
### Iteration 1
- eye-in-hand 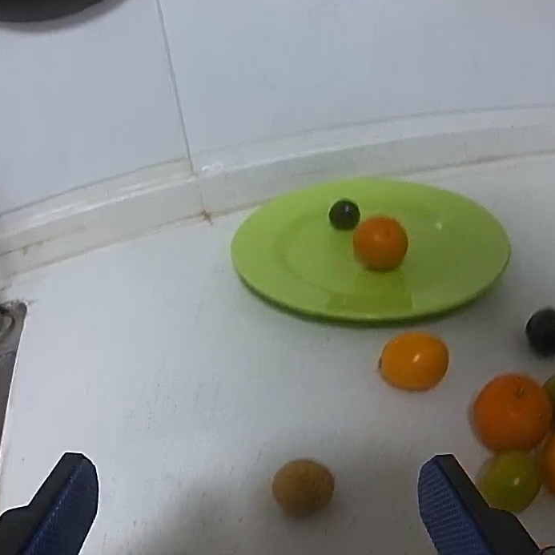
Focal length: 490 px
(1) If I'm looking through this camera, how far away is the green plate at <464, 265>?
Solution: 33.5 cm.
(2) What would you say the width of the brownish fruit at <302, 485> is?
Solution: 2.8 cm.

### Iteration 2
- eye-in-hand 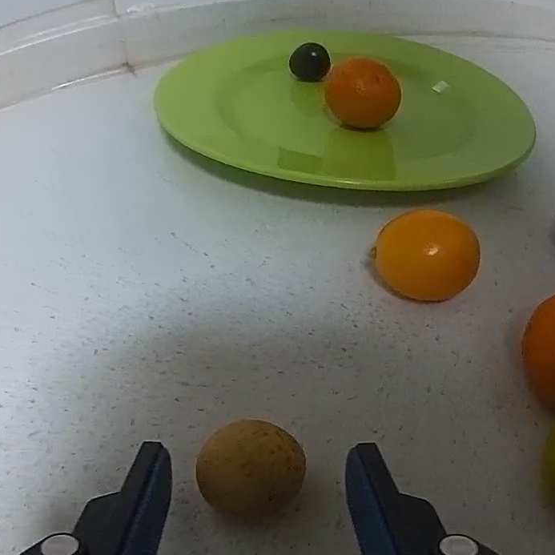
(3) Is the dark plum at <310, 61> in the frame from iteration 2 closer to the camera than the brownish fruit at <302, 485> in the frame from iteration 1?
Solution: No.
